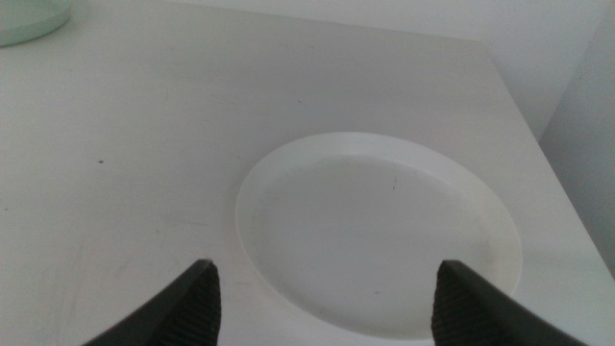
Estimate the distance from the fingertips to the white bowl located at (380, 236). (Unit: cm) Reply in plain English.
Answer:
The white bowl is 19 cm away.
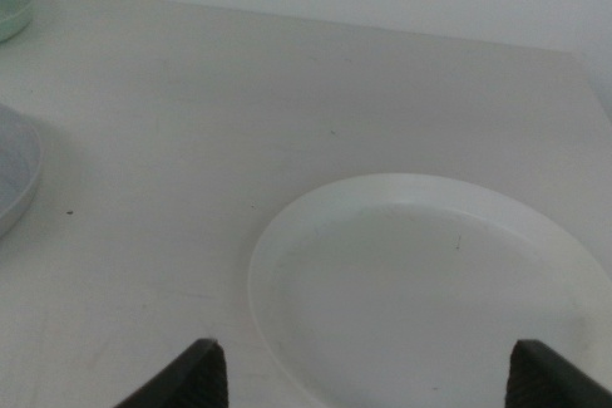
Estimate the distance from the fingertips to the white bowl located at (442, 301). (Unit: cm) Reply in plain English.
Answer:
The white bowl is 19 cm away.
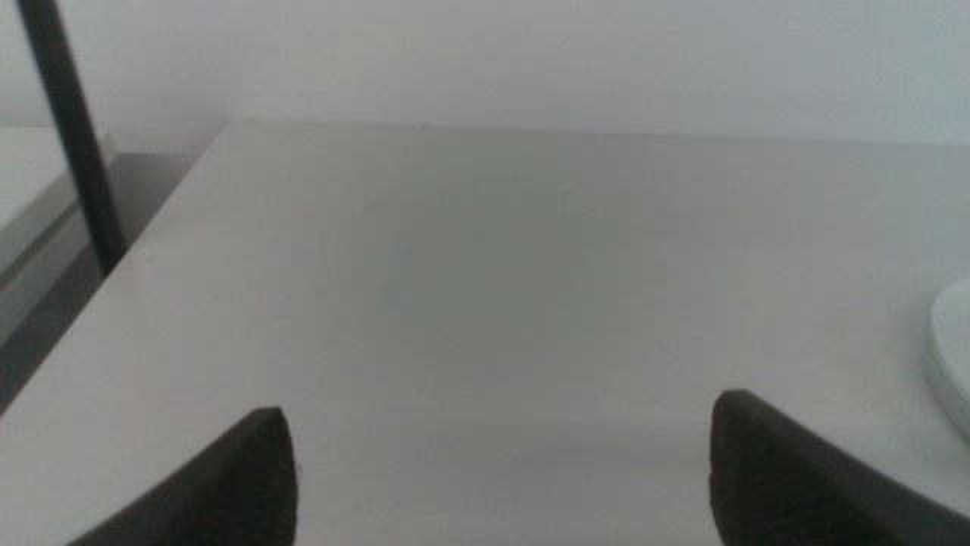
Estimate the distance from the fingertips to the dark upright bar located at (75, 138). (Unit: cm) Reply in plain English.
Answer:
The dark upright bar located at (75, 138) is 38 cm away.
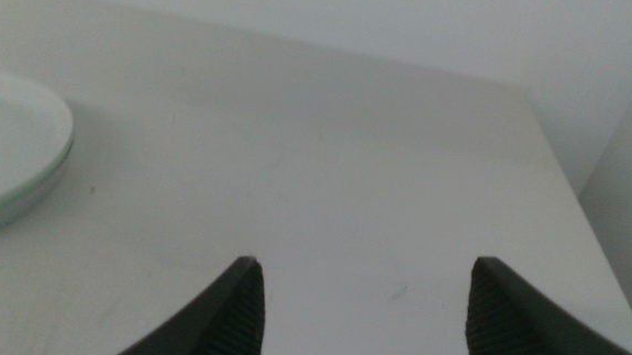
Estimate the distance from the fingertips to the white bowl located at (20, 124). (Unit: cm) Reply in plain English.
Answer:
The white bowl located at (20, 124) is 35 cm away.
